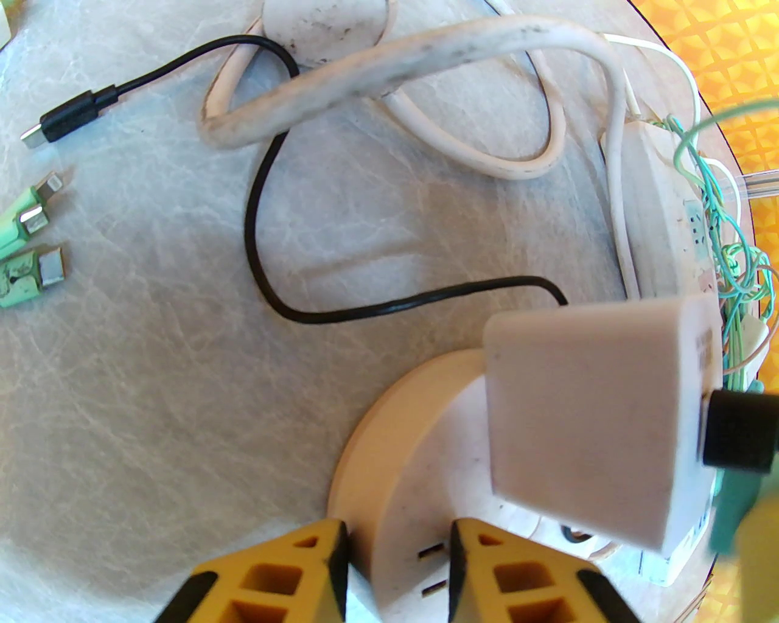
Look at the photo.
Which way does the socket at pixel x=391, y=463 slide in the picture if it's pulled toward the white adapter at pixel x=590, y=414, left or right?
1: right
2: left
1
Looking from the camera, on which side of the white adapter at pixel x=590, y=414 would you find the socket at pixel x=391, y=463, left or right?
1: left
2: right
1
